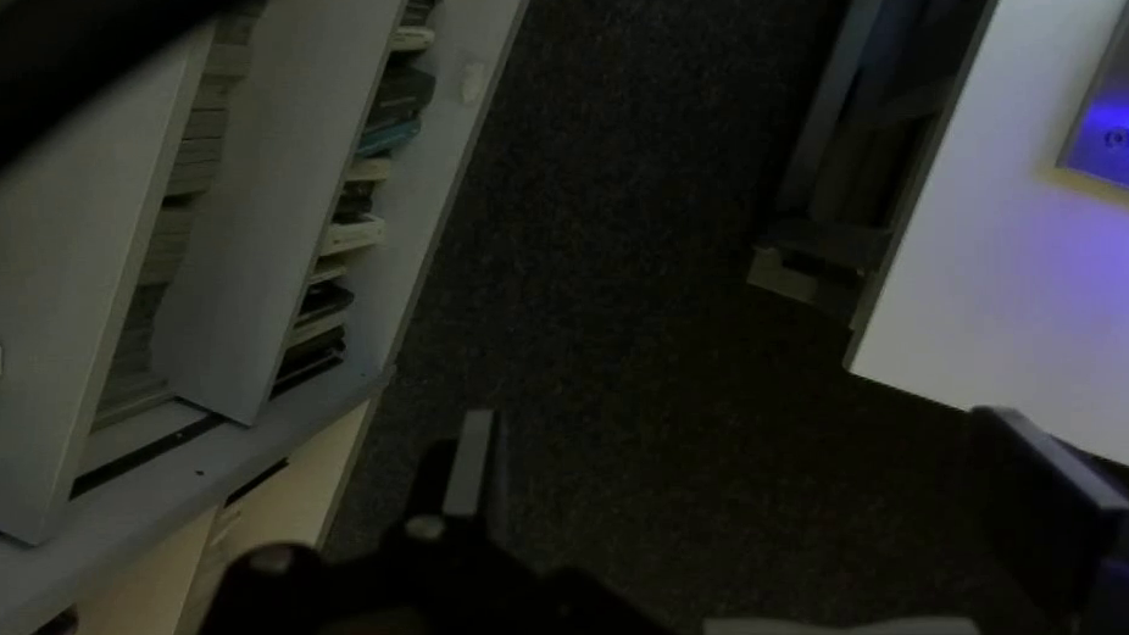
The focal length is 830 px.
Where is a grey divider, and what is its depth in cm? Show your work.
Pixel: (332, 12)
Endpoints: (228, 131), (342, 171)
Size in pixels = √((342 - 228)² + (171 - 131)²) = 121 px
True size ≈ 13.1 cm
Depth = focal length · true size / size in pixels = 830 · 13.1 / 121 = 89.9 cm
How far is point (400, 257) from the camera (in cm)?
129.8
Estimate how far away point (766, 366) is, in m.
1.36
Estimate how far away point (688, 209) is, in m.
1.33
